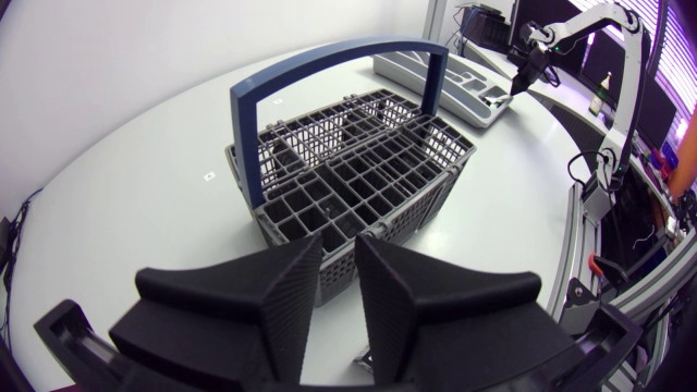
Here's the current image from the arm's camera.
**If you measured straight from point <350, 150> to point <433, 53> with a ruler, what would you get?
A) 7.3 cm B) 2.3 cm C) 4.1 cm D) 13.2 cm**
D) 13.2 cm

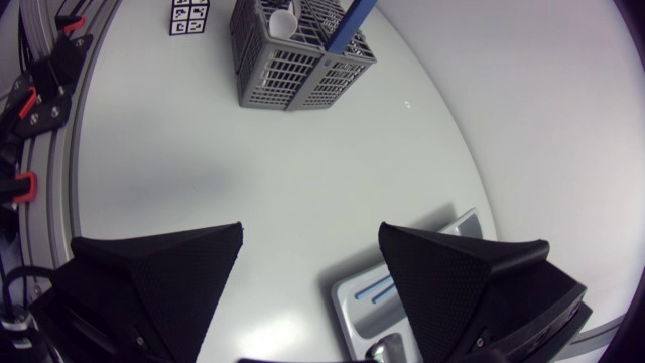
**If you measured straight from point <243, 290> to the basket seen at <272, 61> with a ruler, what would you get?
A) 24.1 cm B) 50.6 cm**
A) 24.1 cm

